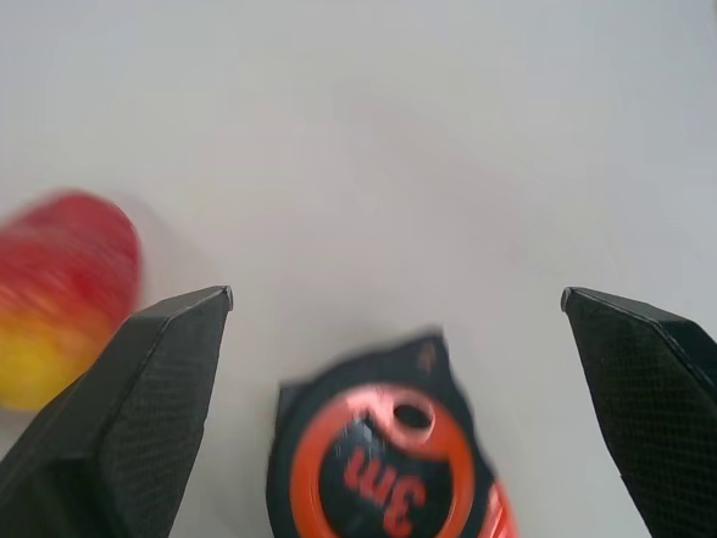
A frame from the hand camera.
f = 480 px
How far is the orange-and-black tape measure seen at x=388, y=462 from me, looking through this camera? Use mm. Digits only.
121
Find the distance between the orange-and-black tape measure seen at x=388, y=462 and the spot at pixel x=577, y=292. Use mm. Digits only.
62
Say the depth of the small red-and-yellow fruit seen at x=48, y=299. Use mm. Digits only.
119
